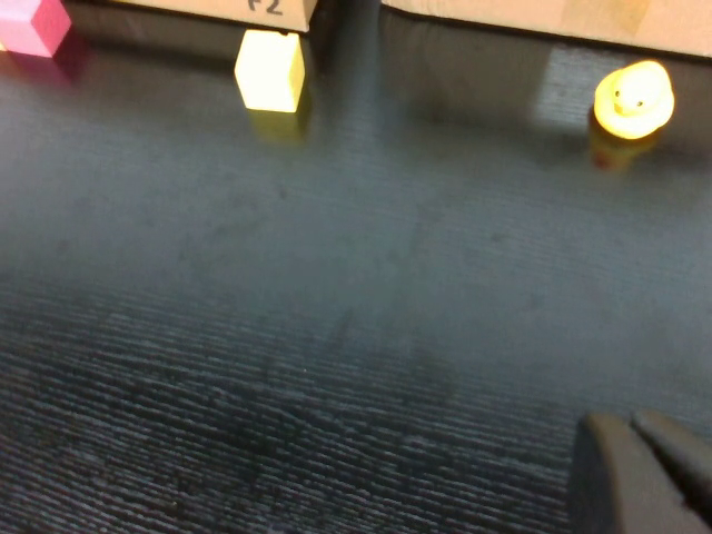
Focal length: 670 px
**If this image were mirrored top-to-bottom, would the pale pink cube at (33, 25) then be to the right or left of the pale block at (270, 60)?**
Left.

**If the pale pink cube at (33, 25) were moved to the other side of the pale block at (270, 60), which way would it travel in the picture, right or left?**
Right.

